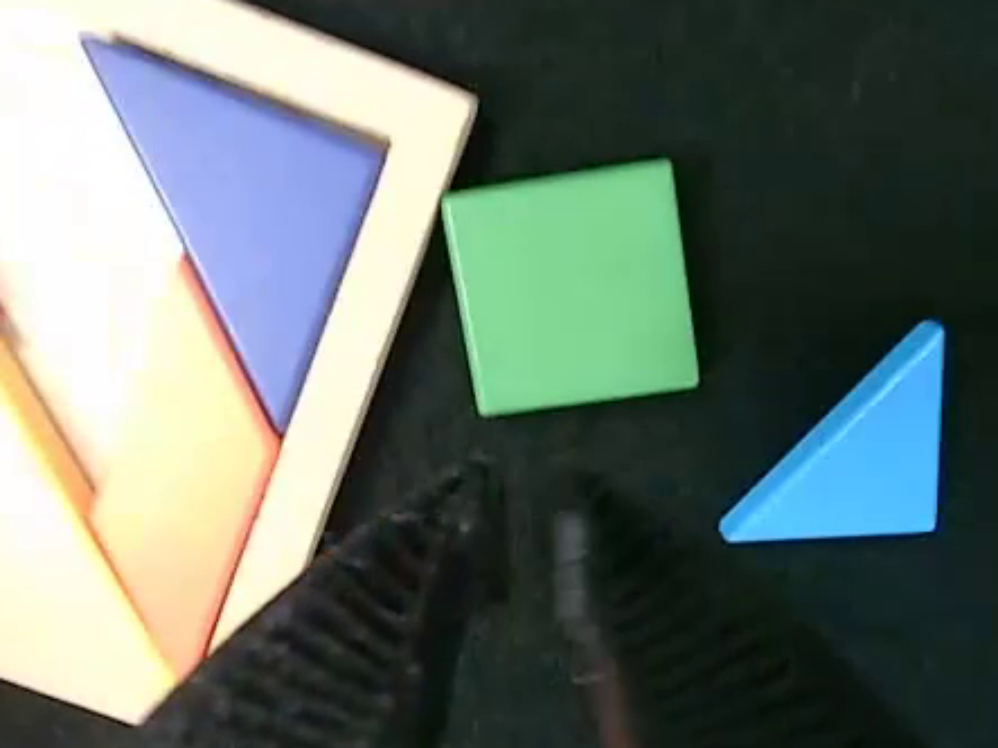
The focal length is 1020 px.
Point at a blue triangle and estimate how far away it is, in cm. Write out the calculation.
Location: (848, 449)
Edges: (820, 419), (931, 530)
Size in the image = sqrt((931 - 820)^2 + (530 - 419)^2) = 157 px
True size ≈ 2.6 cm
Distance = focal length * true size / size in the image = 1020 * 2.6 / 157 = 16.9 cm
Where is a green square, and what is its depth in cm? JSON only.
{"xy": [573, 287], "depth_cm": 15.5}
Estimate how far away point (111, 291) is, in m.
0.163
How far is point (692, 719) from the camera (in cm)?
8.9
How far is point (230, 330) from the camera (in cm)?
16.1
